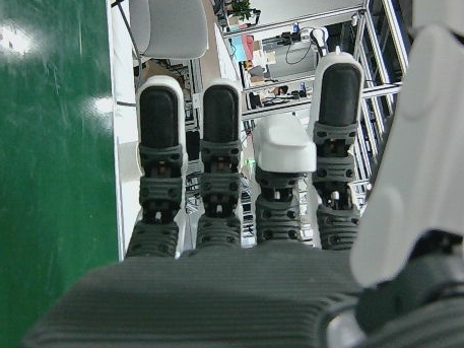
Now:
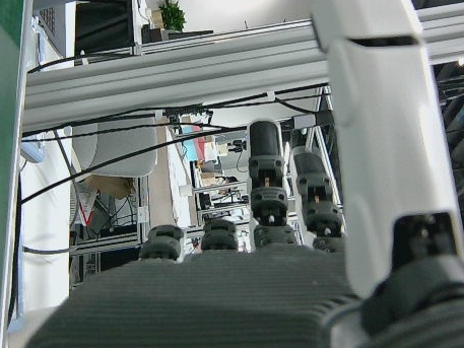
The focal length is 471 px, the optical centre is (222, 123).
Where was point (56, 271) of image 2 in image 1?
[126, 124]
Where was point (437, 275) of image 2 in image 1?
on the gripper
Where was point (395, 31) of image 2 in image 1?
moved
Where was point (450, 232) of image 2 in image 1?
on the gripper
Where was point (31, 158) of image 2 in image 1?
hidden
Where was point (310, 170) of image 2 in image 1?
moved
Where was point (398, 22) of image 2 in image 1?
moved
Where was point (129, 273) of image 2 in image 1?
on the gripper
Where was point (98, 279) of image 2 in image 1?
on the gripper
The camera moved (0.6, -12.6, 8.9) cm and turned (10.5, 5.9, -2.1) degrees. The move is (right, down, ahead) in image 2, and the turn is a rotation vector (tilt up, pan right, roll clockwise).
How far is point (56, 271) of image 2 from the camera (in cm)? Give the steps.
Same point in image 1: (126, 124)
Lens distortion: small
Corrected for the turn = (126, 124) rotated by (-10.5, -5.9, 2.1) degrees = (70, 208)
Shift in y = 208 - 271 = -63 px
Pixels from centre = 208 - 123 = 85 px
Depth = (focal length * move down - pixels from centre * move ahead) / shift = (471 * (-12.6) - 85 * 8.9) / (-63) = (-5934.6 - 756.5) / (-63) = -6691.1 / (-63) = 106.2 cm
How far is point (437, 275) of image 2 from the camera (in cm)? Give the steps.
Same point in image 1: it moves with the camera, so can't triangulate
Depth ~ 9.1 cm
